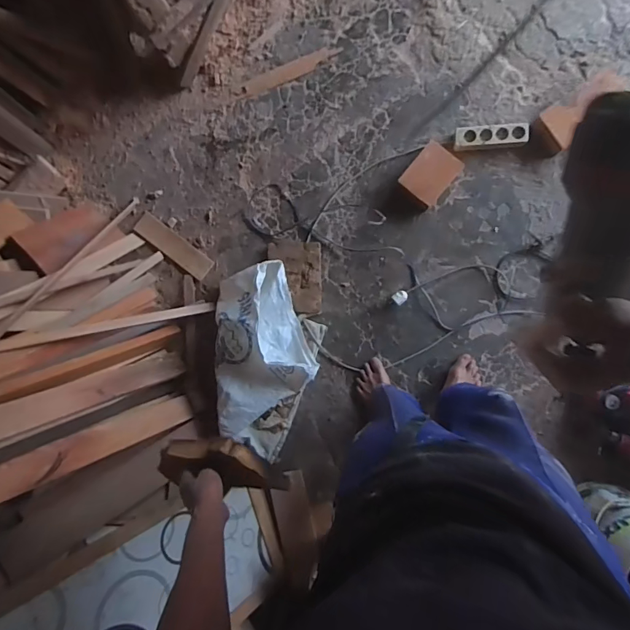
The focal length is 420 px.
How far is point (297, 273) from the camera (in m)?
1.323
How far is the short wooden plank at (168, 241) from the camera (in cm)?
143.3
